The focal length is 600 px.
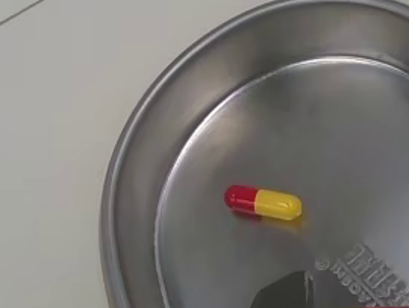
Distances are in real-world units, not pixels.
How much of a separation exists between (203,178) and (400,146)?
0.058 m

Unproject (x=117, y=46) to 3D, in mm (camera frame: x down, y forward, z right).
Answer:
(-37, 227, -29)

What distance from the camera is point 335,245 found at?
0.155 m

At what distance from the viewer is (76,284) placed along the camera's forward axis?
17.7 cm

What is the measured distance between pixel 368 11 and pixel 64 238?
4.38 inches

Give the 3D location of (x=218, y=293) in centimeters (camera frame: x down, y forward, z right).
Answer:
(3.7, 15.8, 0.4)

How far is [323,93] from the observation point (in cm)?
18.0

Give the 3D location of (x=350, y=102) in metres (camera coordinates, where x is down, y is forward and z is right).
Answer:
(-0.015, 0.175, 0.043)

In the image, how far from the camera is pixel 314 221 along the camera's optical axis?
16.1 cm

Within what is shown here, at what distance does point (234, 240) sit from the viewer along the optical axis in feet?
0.542

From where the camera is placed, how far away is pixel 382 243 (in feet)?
0.494

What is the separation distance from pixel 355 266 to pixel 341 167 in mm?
30

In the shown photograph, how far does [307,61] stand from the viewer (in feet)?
0.611

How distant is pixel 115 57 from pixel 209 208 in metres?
0.077

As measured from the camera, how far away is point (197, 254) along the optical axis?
0.547 ft

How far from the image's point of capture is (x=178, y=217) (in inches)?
6.91
